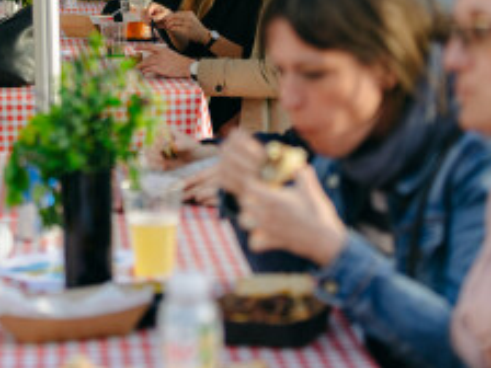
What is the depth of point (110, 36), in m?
6.52
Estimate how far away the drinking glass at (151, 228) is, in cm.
270.9
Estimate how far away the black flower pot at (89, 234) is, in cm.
266.0
